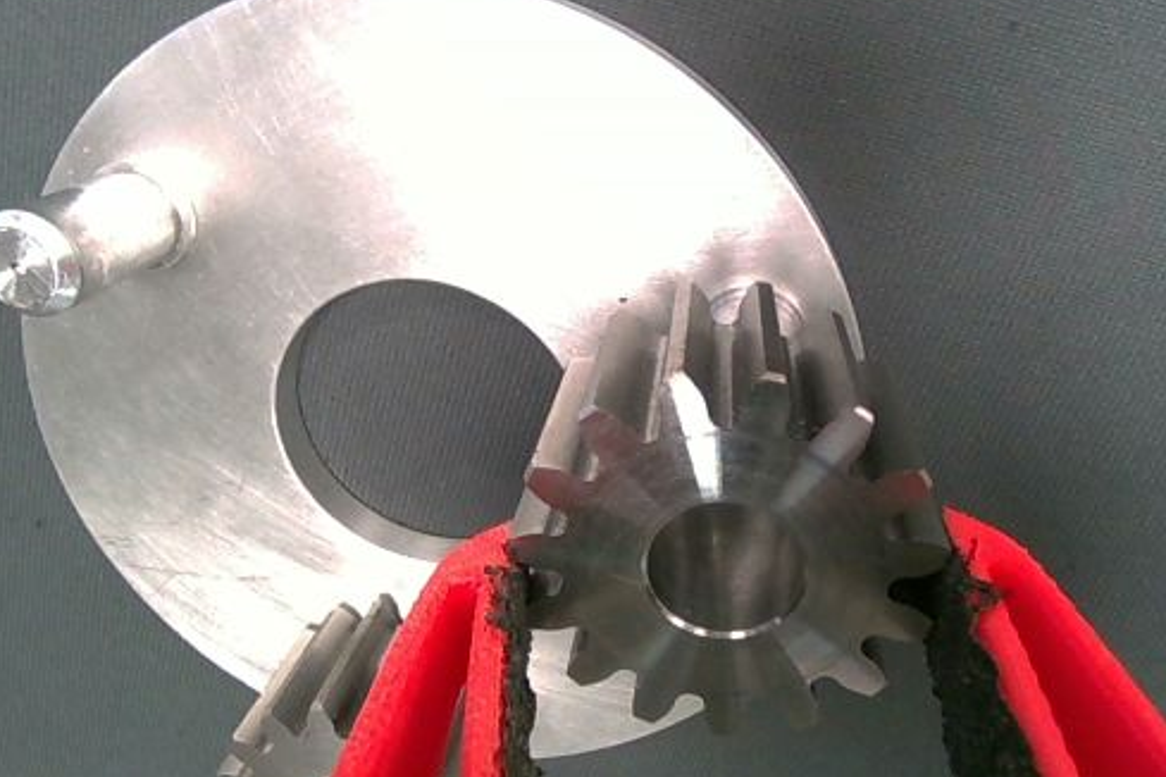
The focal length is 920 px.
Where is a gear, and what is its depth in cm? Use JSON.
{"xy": [728, 511], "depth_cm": 8.4}
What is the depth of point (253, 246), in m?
0.140
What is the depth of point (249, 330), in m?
0.146
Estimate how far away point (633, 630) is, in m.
0.087
